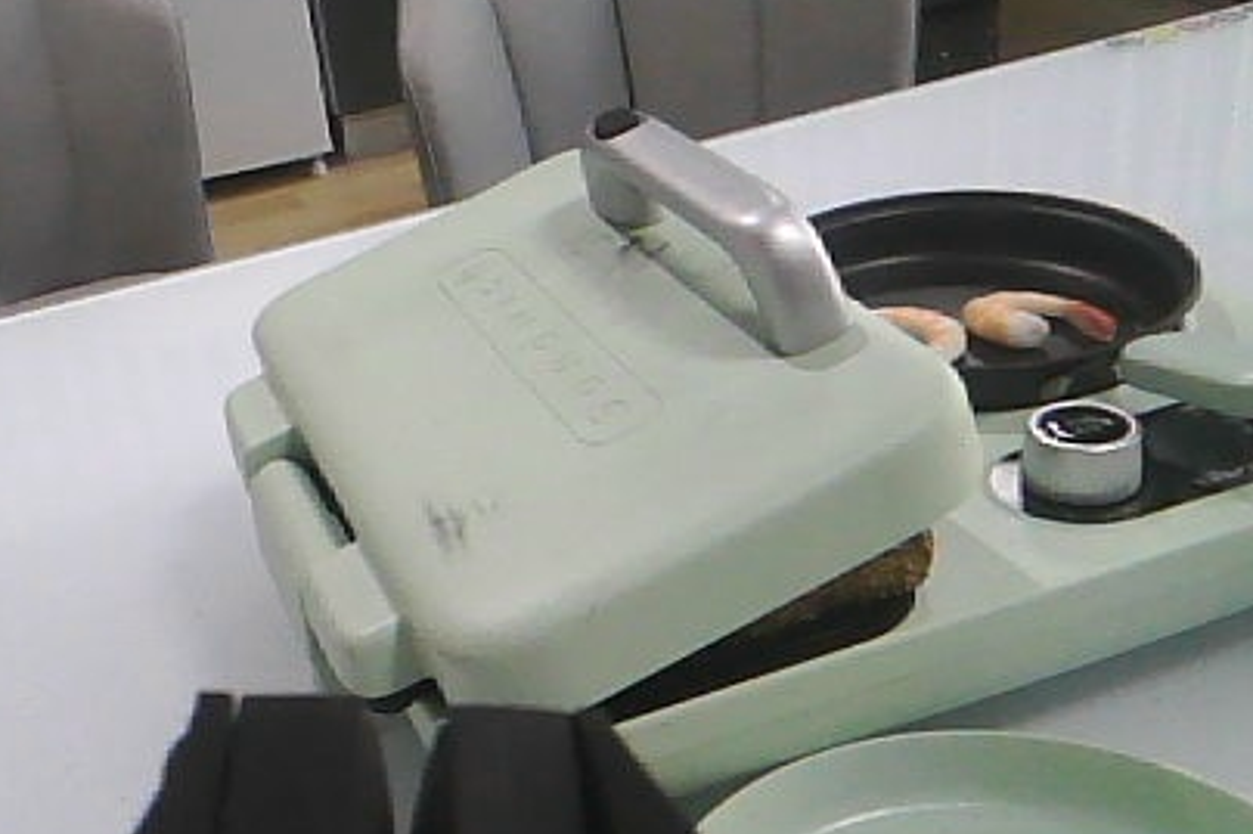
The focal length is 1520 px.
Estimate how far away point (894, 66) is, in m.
1.367
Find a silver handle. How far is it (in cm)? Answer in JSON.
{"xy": [643, 165], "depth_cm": 48.3}
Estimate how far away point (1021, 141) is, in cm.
90.8
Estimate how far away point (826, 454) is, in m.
0.401
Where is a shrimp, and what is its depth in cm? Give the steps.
Location: (1009, 320)
Endpoints: (966, 319), (1114, 319)
Size in the image = 1114 - 966 = 148 px
Real size ≈ 5.4 cm
Distance = focal length · real size / size in the image = 1520 · 5.4 / 148 = 55.5 cm
